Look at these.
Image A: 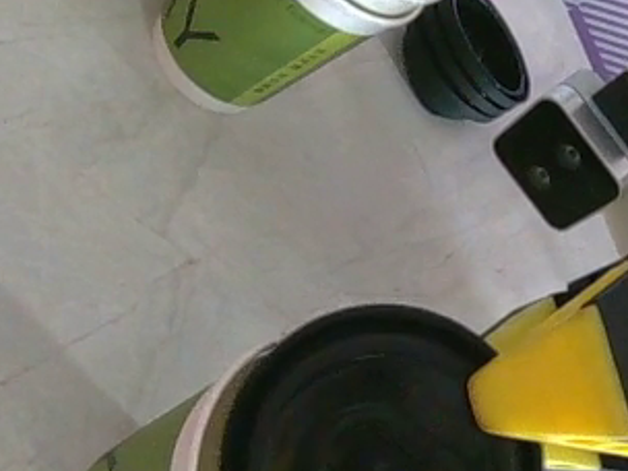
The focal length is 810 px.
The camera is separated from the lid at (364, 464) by 0.205 metres.
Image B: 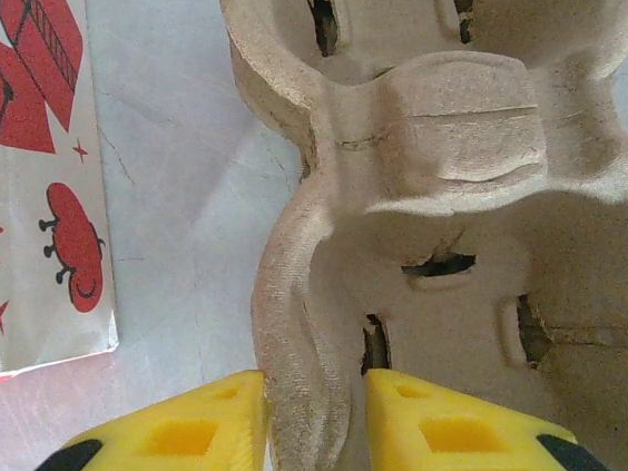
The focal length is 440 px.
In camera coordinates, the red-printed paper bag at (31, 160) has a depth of 0.110 metres.
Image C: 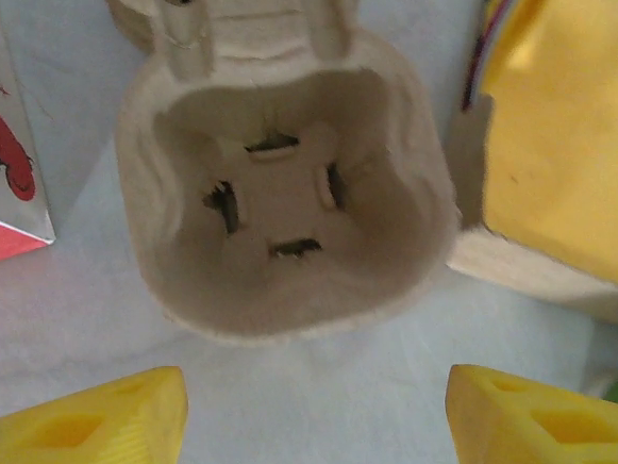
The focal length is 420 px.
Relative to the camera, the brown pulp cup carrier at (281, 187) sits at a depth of 0.173 metres.
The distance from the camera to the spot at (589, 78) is 0.195 metres.
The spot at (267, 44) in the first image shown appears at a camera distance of 0.347 metres.
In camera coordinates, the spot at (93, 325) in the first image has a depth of 0.322 metres.
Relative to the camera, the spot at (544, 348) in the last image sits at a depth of 0.212 metres.
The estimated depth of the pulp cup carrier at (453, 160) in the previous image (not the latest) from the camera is 0.094 metres.
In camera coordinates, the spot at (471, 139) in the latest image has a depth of 0.183 metres.
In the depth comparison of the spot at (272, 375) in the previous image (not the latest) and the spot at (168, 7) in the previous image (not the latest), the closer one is the spot at (272, 375) in the previous image (not the latest).
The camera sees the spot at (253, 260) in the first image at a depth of 0.383 metres.
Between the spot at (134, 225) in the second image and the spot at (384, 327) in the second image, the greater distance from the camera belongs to the spot at (134, 225) in the second image.
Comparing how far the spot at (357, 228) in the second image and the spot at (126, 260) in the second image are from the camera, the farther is the spot at (126, 260) in the second image.
